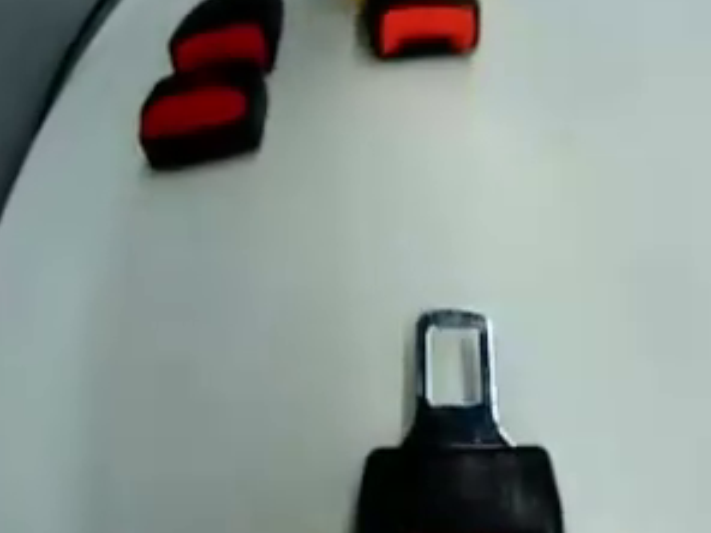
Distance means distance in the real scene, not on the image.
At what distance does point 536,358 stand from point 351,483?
6.8cm

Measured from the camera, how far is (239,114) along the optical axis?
19.0cm

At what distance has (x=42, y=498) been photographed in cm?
14.0

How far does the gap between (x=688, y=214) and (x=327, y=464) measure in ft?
0.54

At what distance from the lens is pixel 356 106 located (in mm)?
217

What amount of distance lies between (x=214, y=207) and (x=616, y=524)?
0.586ft

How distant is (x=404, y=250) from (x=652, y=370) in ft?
0.30

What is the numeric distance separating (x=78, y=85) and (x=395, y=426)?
0.918 ft

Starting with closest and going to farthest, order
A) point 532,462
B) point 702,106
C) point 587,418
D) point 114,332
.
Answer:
1. point 532,462
2. point 587,418
3. point 114,332
4. point 702,106

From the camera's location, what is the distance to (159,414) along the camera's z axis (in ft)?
0.50

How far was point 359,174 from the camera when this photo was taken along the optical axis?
0.20 m

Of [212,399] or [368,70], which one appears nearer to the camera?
[212,399]

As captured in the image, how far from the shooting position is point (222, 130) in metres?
0.19

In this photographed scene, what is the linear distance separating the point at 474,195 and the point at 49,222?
19.0 cm

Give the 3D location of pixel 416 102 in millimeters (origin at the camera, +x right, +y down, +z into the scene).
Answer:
(25, -73, 215)

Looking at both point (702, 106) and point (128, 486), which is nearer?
point (128, 486)

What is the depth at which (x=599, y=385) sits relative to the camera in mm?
140

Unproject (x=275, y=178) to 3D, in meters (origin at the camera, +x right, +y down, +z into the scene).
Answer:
(-0.032, -0.035, 0.199)

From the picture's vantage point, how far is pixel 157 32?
0.946 ft

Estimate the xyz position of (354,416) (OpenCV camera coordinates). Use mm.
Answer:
(-1, 44, 145)

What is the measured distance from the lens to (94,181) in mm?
216

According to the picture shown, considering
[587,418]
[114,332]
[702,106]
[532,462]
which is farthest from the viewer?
[702,106]

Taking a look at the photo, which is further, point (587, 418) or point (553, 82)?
point (553, 82)
